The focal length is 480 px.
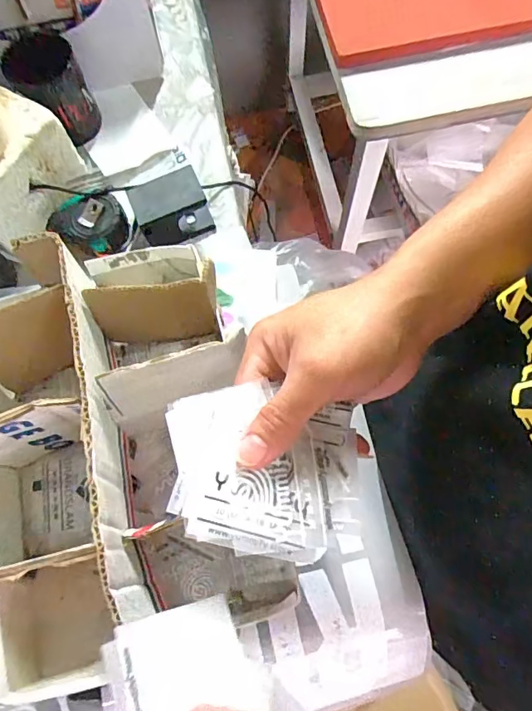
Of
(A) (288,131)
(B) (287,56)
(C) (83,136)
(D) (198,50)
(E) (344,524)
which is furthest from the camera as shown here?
(A) (288,131)

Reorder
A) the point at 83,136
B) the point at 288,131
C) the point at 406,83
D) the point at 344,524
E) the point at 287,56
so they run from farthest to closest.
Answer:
the point at 288,131, the point at 287,56, the point at 83,136, the point at 406,83, the point at 344,524

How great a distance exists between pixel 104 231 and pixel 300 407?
1.343 ft

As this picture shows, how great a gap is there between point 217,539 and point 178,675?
0.188 feet

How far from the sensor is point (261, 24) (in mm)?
1204

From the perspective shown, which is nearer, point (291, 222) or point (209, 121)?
point (209, 121)

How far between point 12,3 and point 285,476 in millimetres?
626

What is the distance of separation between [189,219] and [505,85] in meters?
0.37

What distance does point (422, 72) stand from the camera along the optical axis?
50.5cm

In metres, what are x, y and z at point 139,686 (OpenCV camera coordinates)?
(-0.053, 0.138, 0.198)

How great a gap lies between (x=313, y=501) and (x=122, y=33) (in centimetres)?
61.7

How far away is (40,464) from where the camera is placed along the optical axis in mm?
399

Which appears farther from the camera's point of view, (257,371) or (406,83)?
(406,83)

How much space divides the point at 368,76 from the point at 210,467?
1.501 ft

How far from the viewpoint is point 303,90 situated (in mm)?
1371

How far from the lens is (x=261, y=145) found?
1.48 metres

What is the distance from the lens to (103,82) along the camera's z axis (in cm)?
62.7

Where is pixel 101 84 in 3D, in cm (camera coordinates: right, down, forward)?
(-21.4, -35.3, 62.7)

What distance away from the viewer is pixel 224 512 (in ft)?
0.75

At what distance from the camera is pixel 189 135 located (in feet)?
2.02

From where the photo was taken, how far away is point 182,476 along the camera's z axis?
9.15 inches

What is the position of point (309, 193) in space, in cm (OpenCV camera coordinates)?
(13.1, -48.1, 143.0)

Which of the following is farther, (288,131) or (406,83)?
(288,131)
